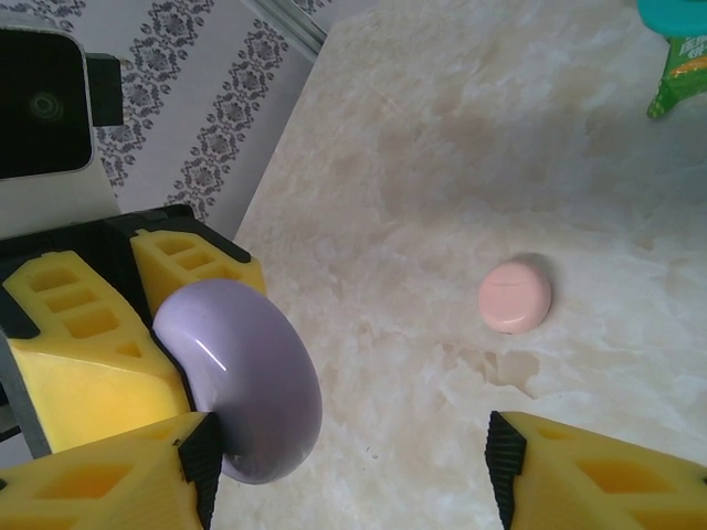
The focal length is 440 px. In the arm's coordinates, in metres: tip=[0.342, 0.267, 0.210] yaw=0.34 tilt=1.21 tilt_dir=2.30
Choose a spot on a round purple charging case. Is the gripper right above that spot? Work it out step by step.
Round purple charging case: pixel (244, 377)
Where the gripper would land: (644, 500)
Error right in the image ≈ -0.007 m
Error up in the image ≈ 0.008 m
Image right, in the arm's axes = (cos(yaw), sin(yaw)) = (cos(0.34), sin(0.34)) = (0.943, 0.333)
Image up, in the arm's axes = (-sin(yaw), cos(yaw)) = (-0.333, 0.943)
Move = error right × image right + error up × image up = -0.007 × (0.943, 0.333) + 0.008 × (-0.333, 0.943) = (-0.009, 0.005) m
Target = tip + move = (0.342, 0.267) + (-0.009, 0.005) = (0.333, 0.272) m
Length of the move = √((-0.009)² + 0.005²) = 0.010 m
Lined up (within 0.02 m)? 0.010 < 0.02, so yes
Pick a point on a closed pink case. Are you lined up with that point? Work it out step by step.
Closed pink case: pixel (515, 296)
Where the gripper would land: (644, 500)
Error right in the image ≈ -0.029 m
Error up in the image ≈ 0.118 m
Image right, in the arm's axes = (cos(yaw), sin(yaw)) = (cos(0.34), sin(0.34)) = (0.943, 0.333)
Image up, in the arm's axes = (-sin(yaw), cos(yaw)) = (-0.333, 0.943)
Move = error right × image right + error up × image up = -0.029 × (0.943, 0.333) + 0.118 × (-0.333, 0.943) = (-0.067, 0.102) m
Target = tip + move = (0.342, 0.267) + (-0.067, 0.102) = (0.275, 0.369) m
Length of the move = √((-0.067)² + 0.102²) = 0.122 m
Lined up (within 0.02 m)? 0.122 ≥ 0.02, so no
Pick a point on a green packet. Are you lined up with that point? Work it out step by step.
Green packet: pixel (676, 76)
Where the gripper would land: (644, 500)
Error right in the image ≈ 0.099 m
Error up in the image ≈ 0.217 m
Image right, in the arm's axes = (cos(yaw), sin(yaw)) = (cos(0.34), sin(0.34)) = (0.943, 0.333)
Image up, in the arm's axes = (-sin(yaw), cos(yaw)) = (-0.333, 0.943)
Move = error right × image right + error up × image up = 0.099 × (0.943, 0.333) + 0.217 × (-0.333, 0.943) = (0.021, 0.238) m
Target = tip + move = (0.342, 0.267) + (0.021, 0.238) = (0.363, 0.505) m
Length of the move = √(0.021² + 0.238²) = 0.239 m
Lined up (within 0.02 m)? 0.239 ≥ 0.02, so no
